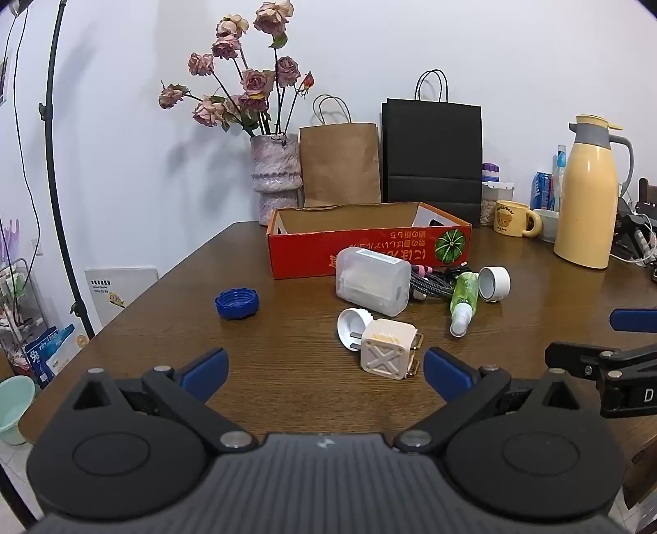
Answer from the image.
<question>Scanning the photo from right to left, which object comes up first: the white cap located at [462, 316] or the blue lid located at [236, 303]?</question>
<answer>the white cap</answer>
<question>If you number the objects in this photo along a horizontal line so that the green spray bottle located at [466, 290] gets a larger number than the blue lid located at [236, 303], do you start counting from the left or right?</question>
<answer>left</answer>
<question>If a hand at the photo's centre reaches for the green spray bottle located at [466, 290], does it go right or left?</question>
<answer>right</answer>
